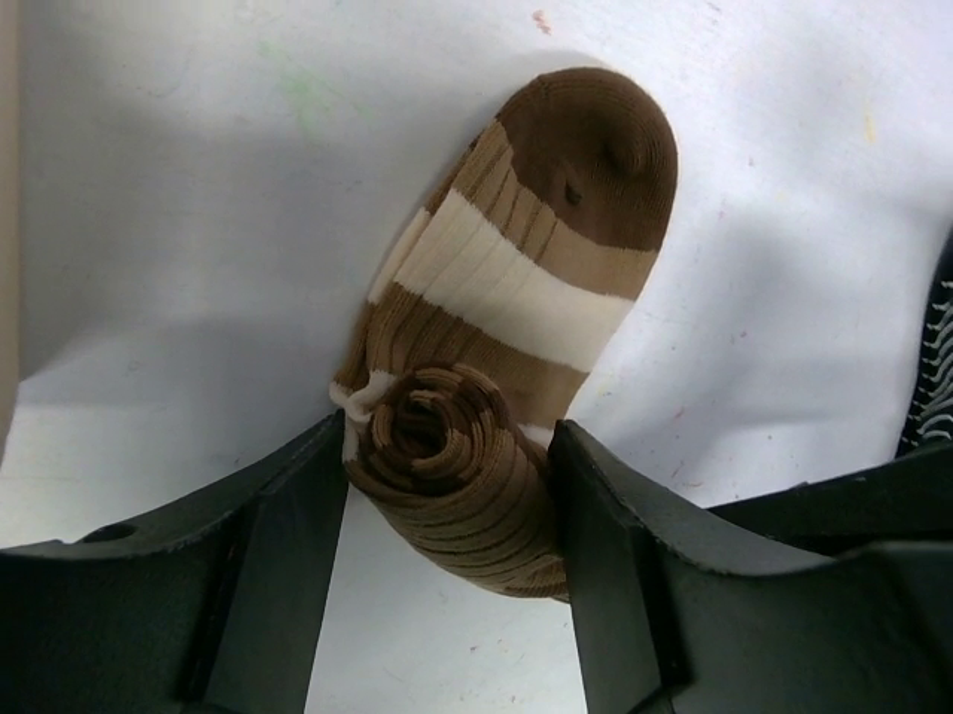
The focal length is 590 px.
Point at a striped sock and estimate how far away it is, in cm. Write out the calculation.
Pixel: (508, 283)
Endpoints: (429, 557), (564, 70)
Apparent span = √((564 - 429)² + (557 - 70)²) = 505 px
Physical span ≈ 12.4 cm
Distance = focal length × physical span / apparent span = 590 × 12.4 / 505 = 14.5 cm
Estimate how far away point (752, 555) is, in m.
0.066
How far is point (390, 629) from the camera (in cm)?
18.6
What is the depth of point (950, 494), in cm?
12.6
